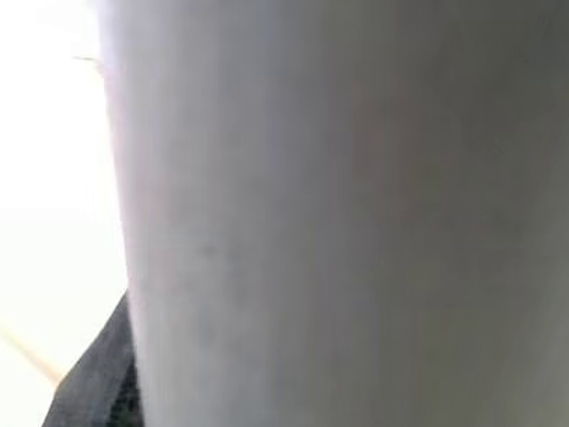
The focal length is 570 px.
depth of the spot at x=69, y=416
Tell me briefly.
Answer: From where the picture was taken, the spot at x=69, y=416 is about 60 mm away.
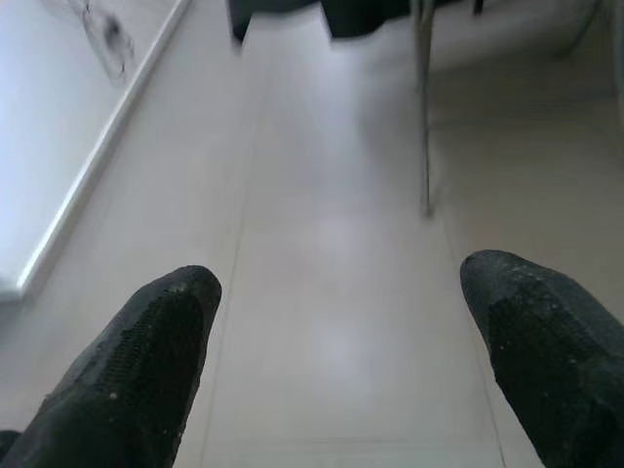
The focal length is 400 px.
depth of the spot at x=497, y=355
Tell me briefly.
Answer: From where the picture was taken, the spot at x=497, y=355 is about 82 mm away.
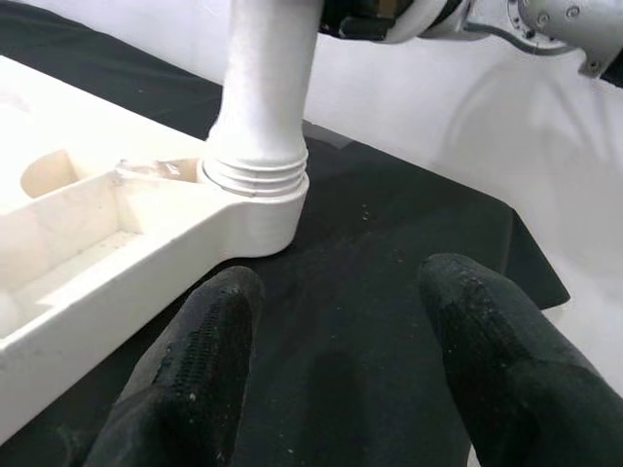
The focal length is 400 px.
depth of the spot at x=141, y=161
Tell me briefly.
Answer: From where the picture was taken, the spot at x=141, y=161 is about 203 mm away.
